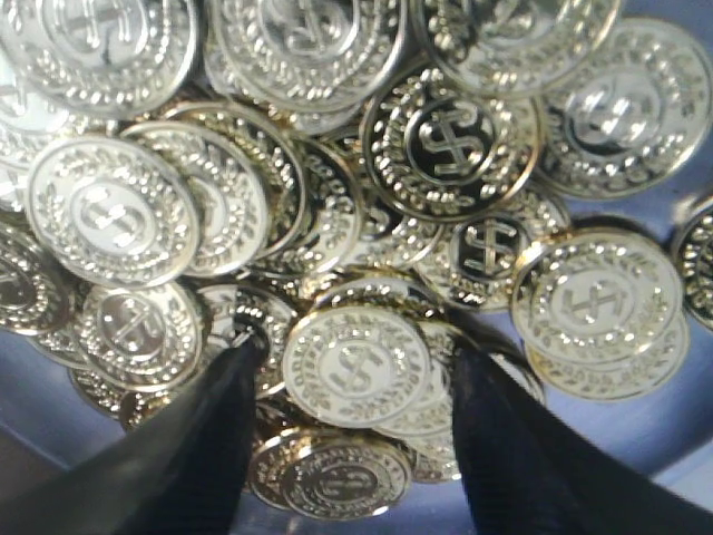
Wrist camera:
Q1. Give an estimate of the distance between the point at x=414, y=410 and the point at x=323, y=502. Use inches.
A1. Around 1.7 inches.

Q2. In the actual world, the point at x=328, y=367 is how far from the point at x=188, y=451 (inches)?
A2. My estimate is 2.0 inches.

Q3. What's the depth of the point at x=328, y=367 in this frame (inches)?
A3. The depth is 4.9 inches.

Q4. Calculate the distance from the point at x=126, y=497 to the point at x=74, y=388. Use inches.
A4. Estimated: 3.3 inches.

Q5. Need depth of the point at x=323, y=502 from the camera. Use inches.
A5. The camera is 5.8 inches from the point at x=323, y=502.

